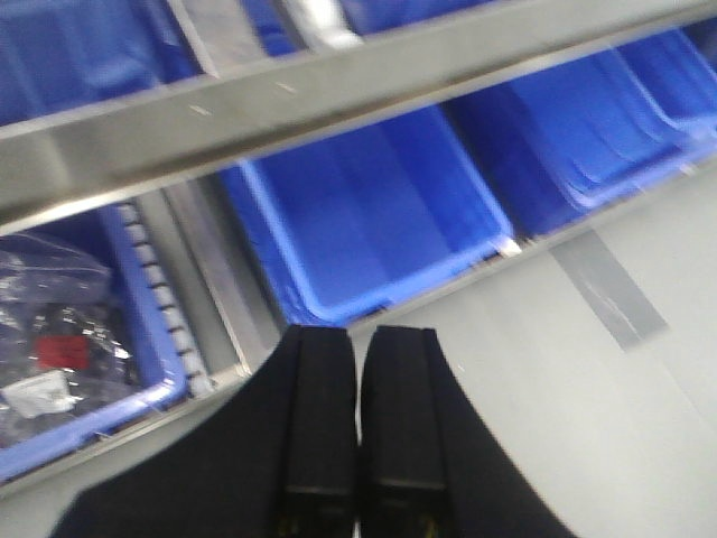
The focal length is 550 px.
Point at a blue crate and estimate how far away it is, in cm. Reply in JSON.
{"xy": [98, 232], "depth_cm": 81.3}
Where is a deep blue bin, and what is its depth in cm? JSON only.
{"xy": [364, 218], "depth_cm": 94.7}
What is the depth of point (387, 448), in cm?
8.3
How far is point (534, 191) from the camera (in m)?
0.97
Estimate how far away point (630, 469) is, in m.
1.04
